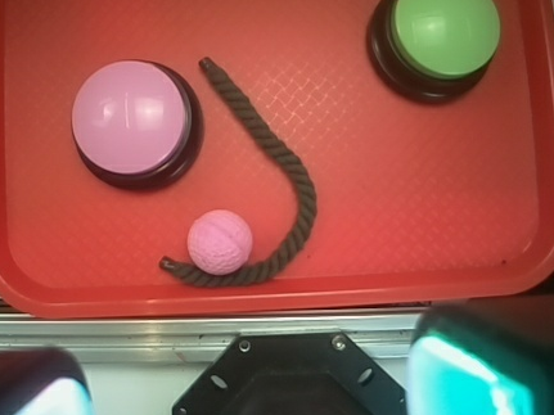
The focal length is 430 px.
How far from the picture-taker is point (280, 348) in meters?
0.267

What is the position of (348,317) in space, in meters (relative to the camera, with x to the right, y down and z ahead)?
(0.049, 0.074, 0.285)

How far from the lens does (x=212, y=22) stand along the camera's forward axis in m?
0.302

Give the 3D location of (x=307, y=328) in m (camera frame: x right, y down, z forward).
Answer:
(0.021, 0.080, 0.278)

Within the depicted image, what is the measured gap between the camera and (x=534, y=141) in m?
0.317

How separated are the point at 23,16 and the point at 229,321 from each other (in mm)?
263

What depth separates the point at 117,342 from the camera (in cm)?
27.5

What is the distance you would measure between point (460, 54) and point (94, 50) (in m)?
0.250

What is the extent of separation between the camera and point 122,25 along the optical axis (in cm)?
29.7

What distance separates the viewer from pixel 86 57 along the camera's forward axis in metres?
0.292

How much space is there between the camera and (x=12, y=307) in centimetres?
27.5

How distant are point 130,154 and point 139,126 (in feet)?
0.061

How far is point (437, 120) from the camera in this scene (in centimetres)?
31.1

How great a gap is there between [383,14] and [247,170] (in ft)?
0.459

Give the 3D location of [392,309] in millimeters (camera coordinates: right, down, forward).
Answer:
(80, 70, 292)

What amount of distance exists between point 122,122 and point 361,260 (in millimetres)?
184

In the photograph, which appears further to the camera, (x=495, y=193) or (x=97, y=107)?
(x=495, y=193)

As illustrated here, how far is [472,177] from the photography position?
1.019ft

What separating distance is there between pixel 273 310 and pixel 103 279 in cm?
11.8
